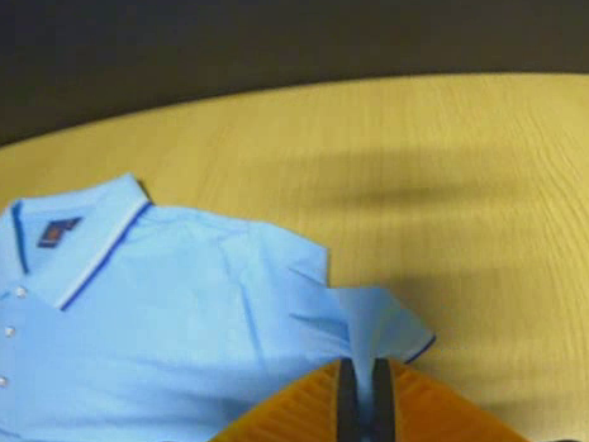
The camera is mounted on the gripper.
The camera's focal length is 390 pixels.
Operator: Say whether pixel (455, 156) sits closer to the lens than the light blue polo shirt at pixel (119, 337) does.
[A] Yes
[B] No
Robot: B
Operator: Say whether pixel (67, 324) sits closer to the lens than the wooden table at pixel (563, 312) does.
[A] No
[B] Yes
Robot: A
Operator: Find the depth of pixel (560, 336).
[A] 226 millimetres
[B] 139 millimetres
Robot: B
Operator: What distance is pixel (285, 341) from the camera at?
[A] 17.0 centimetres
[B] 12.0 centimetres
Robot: A
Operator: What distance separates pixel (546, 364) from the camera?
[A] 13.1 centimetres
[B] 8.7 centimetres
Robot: A
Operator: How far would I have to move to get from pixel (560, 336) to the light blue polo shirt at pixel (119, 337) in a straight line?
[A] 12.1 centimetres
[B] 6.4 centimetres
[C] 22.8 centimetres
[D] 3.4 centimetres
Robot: C
